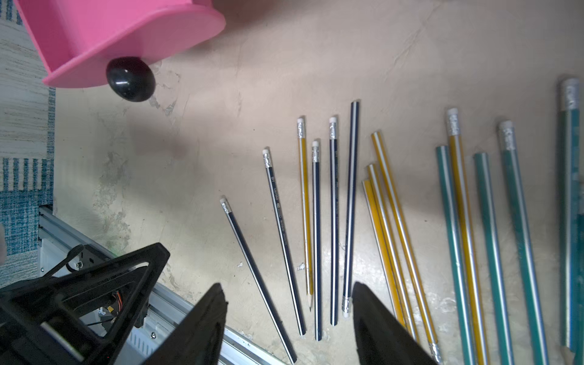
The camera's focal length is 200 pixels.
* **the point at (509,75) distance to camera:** 14.7 cm
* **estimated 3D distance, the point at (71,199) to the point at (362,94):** 58.3 cm
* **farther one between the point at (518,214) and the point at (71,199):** the point at (71,199)
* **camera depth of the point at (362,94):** 18.7 cm
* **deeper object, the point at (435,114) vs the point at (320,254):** the point at (320,254)
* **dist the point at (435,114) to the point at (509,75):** 4.9 cm
